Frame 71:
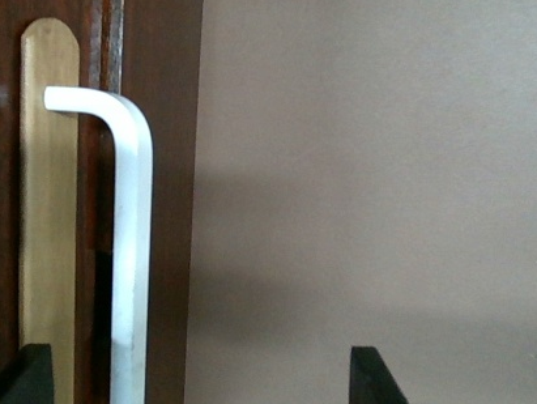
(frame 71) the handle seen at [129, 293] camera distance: 15.3 centimetres
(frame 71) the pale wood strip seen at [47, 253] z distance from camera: 15.8 centimetres
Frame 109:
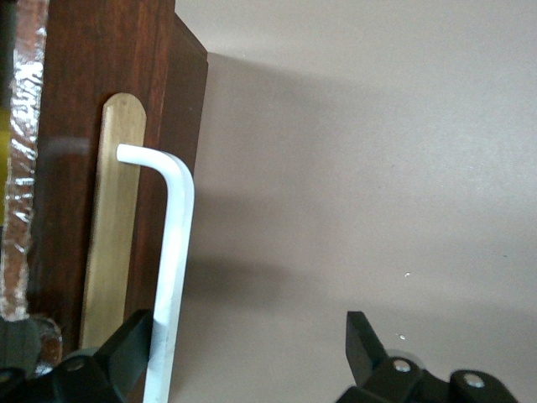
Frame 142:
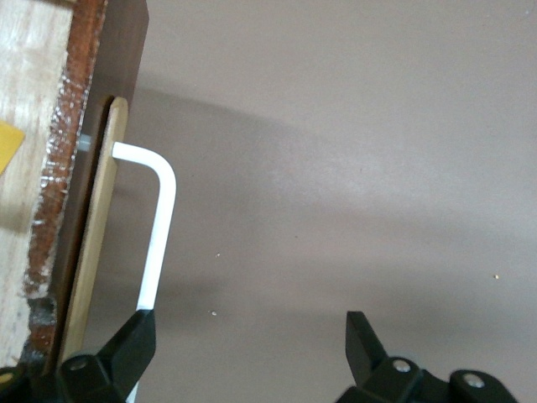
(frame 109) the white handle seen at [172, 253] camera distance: 13.7 centimetres
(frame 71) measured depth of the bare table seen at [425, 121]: 27.9 centimetres
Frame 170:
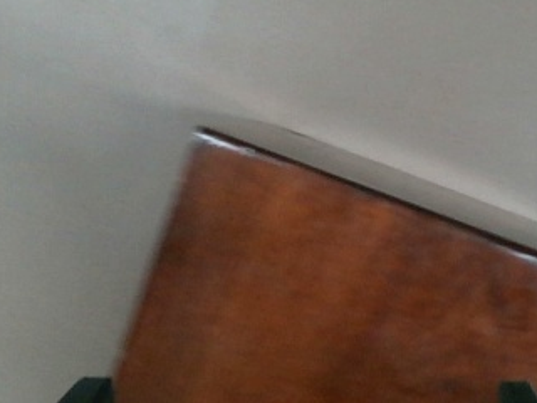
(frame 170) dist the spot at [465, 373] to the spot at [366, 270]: 6.5 centimetres
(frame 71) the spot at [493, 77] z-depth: 27.0 centimetres
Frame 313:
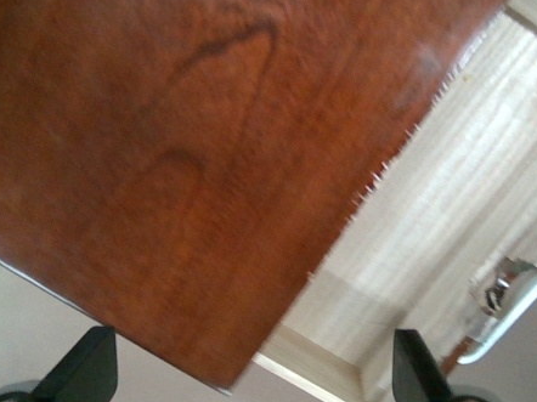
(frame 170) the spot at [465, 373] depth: 29.3 centimetres
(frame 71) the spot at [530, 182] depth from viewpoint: 27.4 centimetres
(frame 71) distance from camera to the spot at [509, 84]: 26.9 centimetres
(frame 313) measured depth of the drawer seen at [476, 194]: 35.6 centimetres
